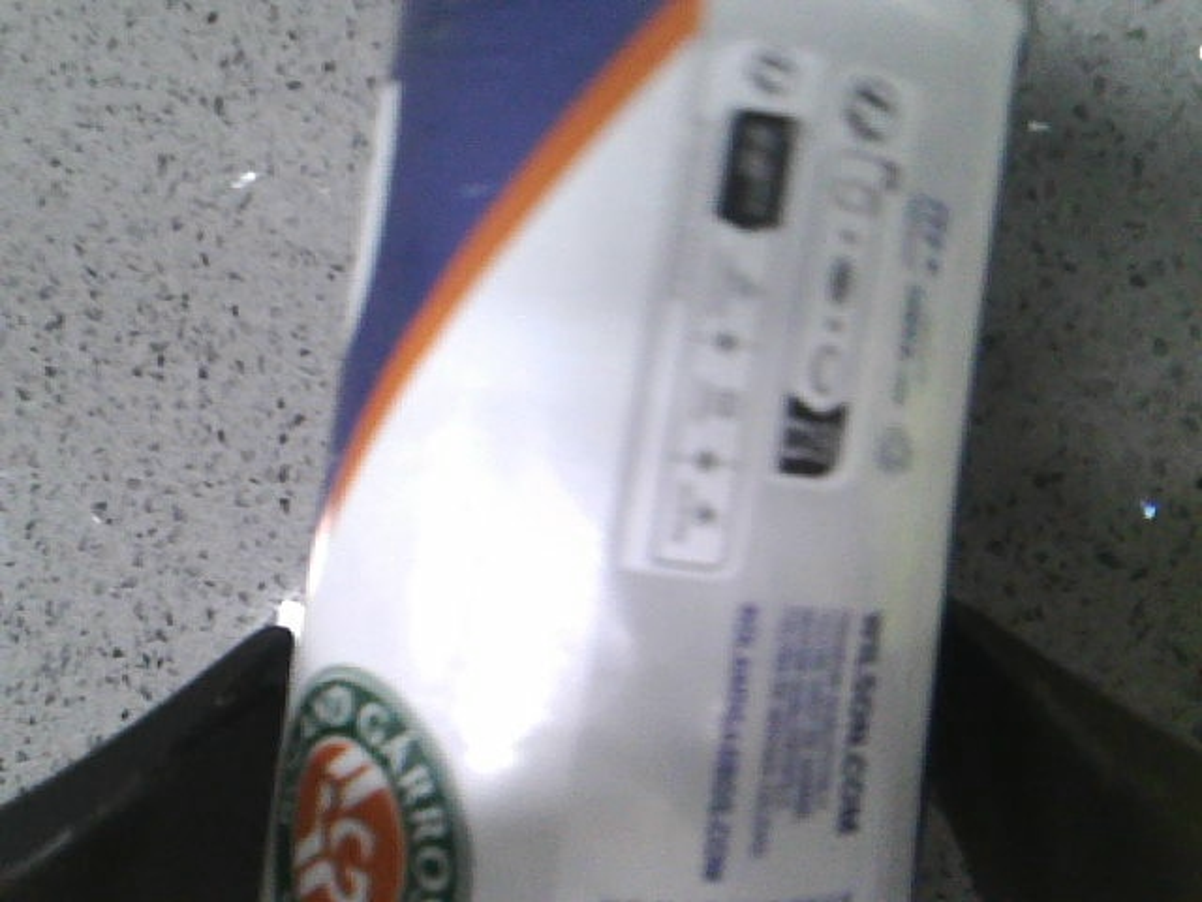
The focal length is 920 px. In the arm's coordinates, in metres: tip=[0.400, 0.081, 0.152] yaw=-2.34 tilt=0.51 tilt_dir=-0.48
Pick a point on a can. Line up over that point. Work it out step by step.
Can: pixel (660, 468)
Where the gripper would land: (618, 683)
Gap right in the image ≈ 0.011 m
Gap up in the image ≈ 0.023 m
Image right, in the arm's axes = (cos(yaw), sin(yaw)) = (cos(-2.34), sin(-2.34)) = (-0.696, -0.718)
Image up, in the arm's axes = (-sin(yaw), cos(yaw)) = (0.718, -0.696)
Move = gap right × image right + gap up × image up = 0.011 × (-0.696, -0.718) + 0.023 × (0.718, -0.696) = (0.009, -0.024) m
Goal = tip + move = (0.400, 0.081) + (0.009, -0.024) = (0.409, 0.057) m
Length of the move = √(0.009² + (-0.024)²) = 0.026 m
Lined up already (within 0.02 m)? 0.026 ≥ 0.02, so no
